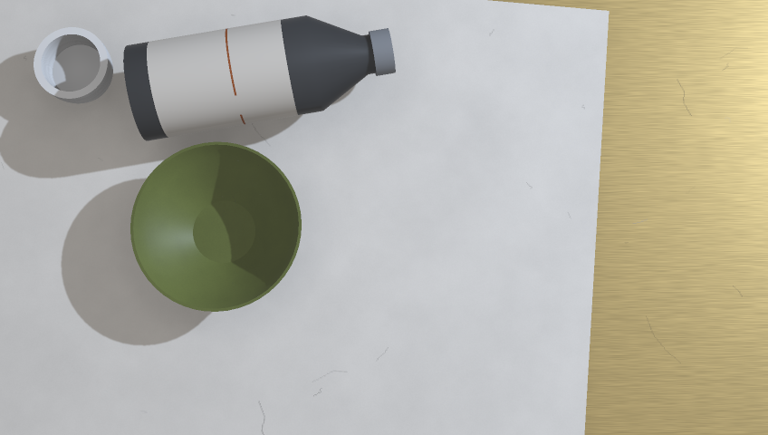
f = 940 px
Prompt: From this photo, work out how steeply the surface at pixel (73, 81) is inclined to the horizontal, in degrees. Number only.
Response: 0

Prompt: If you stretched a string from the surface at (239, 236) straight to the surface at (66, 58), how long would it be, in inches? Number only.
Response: 7

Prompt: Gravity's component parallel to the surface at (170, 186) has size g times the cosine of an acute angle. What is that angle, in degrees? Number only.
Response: 44

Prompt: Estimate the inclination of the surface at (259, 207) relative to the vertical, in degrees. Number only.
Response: 49

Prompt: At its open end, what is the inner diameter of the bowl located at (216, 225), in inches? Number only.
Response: 4

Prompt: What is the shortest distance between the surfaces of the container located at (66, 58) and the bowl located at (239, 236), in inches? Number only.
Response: 3

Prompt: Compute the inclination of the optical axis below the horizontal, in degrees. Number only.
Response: 82

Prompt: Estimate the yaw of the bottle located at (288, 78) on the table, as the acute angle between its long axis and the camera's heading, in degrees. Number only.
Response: 76

